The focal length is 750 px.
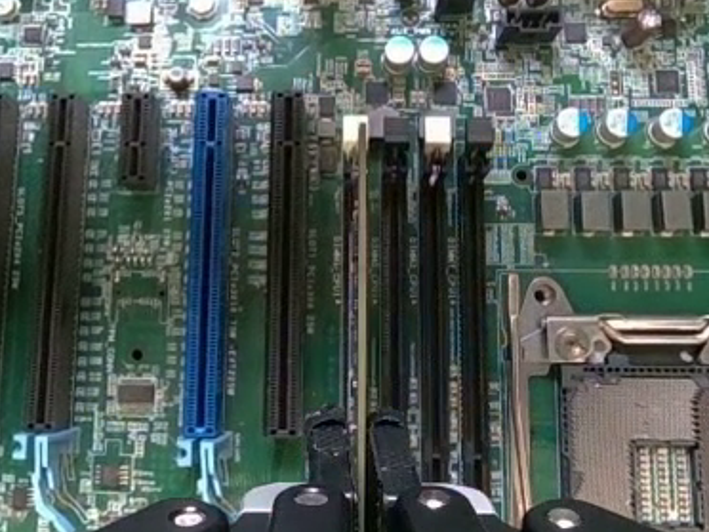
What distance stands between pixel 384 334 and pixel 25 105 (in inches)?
4.69

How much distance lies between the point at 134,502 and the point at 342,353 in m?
0.07

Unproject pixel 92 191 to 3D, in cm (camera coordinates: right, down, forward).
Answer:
(-7.3, -2.1, 20.2)

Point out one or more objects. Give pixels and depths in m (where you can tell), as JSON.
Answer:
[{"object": "motherboard", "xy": [147, 319], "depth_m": 0.198}, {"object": "ram", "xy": [363, 266]}]

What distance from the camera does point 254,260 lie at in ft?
0.66

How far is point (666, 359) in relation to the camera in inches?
7.82

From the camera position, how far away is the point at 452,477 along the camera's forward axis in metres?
0.19

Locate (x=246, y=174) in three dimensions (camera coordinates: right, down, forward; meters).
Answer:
(-0.030, -0.025, 0.203)

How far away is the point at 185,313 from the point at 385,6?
102mm

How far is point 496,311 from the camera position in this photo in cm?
19.9

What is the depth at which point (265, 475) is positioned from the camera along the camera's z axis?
0.19 metres

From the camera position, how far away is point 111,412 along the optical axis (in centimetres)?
19.5

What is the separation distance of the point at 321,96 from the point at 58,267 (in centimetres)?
8.5

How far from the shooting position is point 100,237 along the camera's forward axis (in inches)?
7.89

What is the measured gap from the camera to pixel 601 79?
0.21m
